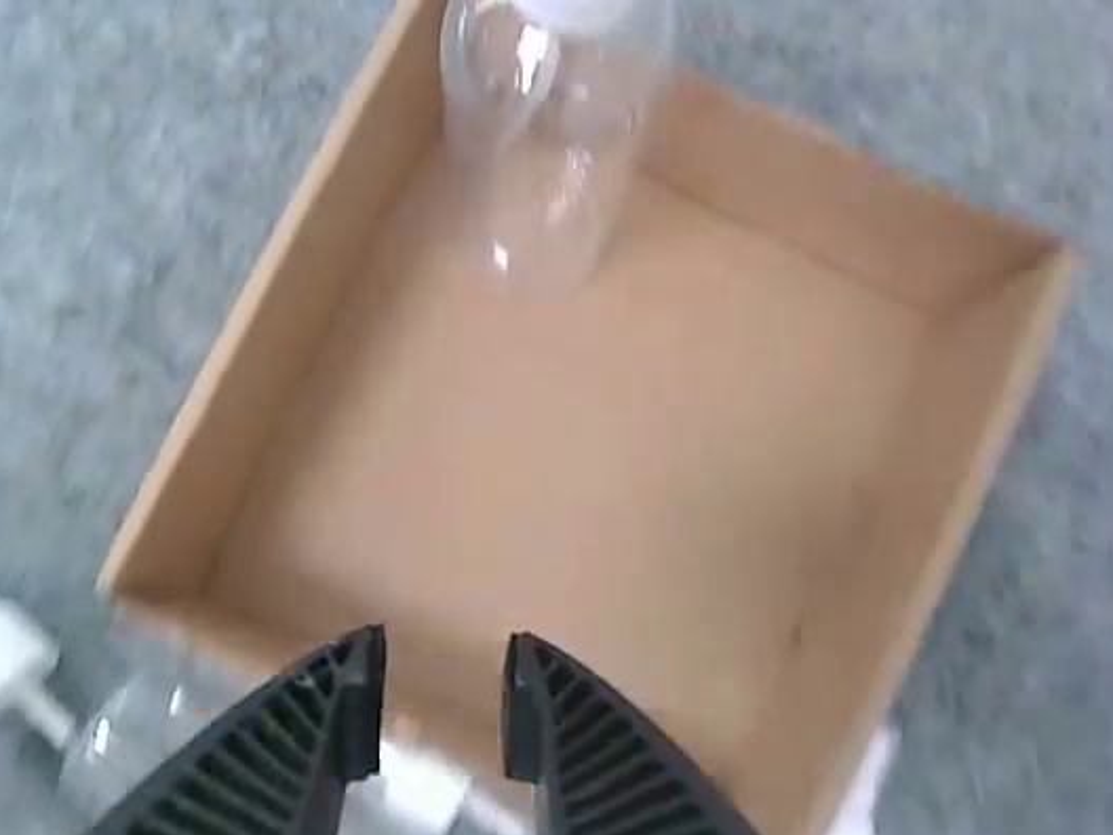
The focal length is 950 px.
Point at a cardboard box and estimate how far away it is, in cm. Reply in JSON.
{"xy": [705, 473], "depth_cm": 25.3}
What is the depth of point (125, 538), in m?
0.205
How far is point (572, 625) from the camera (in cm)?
24.8
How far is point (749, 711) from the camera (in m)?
0.247
